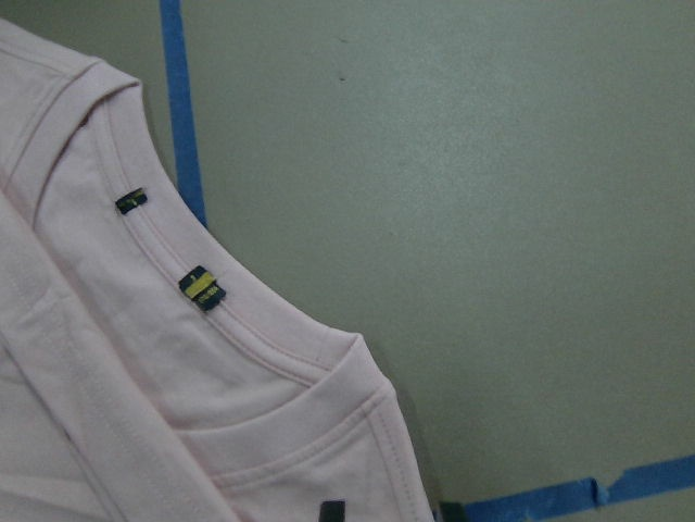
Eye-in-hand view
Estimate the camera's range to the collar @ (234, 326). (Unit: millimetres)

197 mm

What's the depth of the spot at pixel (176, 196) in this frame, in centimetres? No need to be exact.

21 cm

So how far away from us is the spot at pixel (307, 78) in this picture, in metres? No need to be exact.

0.23 m

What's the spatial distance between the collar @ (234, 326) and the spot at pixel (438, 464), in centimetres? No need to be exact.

9 cm

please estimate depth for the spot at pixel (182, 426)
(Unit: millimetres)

185 mm

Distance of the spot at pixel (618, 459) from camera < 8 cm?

no

